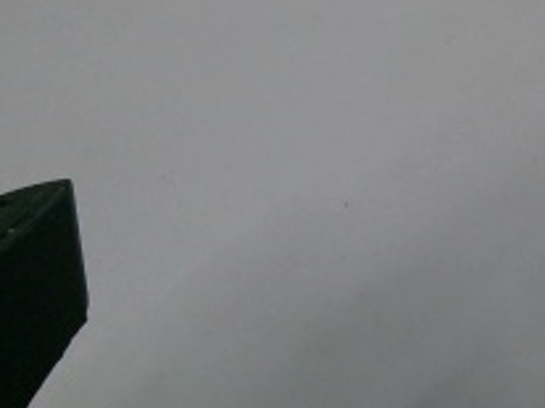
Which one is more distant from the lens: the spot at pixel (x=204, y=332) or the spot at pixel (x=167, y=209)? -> spot at pixel (x=167, y=209)
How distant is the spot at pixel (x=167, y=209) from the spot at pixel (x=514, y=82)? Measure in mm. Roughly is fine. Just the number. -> 122
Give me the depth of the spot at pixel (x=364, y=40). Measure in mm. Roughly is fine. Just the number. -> 208
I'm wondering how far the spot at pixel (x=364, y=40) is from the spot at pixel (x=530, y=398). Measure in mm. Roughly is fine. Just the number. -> 133
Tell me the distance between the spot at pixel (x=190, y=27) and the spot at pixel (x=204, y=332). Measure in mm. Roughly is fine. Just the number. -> 134
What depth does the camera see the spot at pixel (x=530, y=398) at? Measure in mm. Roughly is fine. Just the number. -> 133
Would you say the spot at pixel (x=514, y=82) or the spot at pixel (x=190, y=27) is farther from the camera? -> spot at pixel (x=190, y=27)
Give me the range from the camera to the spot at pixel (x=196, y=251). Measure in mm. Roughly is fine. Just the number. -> 183
